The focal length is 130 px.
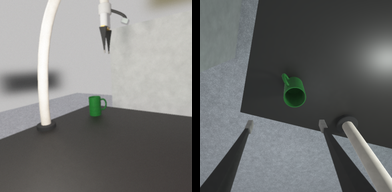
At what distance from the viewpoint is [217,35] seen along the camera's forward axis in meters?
0.86

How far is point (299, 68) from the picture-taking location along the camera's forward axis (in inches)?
18.78

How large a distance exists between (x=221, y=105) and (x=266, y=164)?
43.29 inches

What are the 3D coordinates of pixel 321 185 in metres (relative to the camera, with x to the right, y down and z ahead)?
(0.414, 1.472, 2.207)

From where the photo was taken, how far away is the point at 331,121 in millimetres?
582

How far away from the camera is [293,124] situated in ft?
1.90

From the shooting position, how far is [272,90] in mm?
507

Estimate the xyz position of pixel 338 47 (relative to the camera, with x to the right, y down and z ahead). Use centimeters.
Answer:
(14.1, -16.4, 45.5)

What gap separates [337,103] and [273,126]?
4.144 feet

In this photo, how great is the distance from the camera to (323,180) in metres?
2.16

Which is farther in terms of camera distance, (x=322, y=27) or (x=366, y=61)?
(x=366, y=61)

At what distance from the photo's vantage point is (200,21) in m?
0.66

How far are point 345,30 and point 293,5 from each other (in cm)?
18.2

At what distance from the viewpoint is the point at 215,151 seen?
1.80 meters

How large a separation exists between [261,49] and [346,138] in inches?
68.22

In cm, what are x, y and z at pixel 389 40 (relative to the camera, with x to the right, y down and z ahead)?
(30.6, -18.2, 45.6)

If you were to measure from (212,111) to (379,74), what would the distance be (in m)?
1.68

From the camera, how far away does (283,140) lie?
5.796 feet

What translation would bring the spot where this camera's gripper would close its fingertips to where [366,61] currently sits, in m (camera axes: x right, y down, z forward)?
(0.259, -0.154, 0.321)

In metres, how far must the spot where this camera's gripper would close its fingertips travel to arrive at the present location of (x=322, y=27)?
0.38

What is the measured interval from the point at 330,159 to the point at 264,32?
6.560 ft
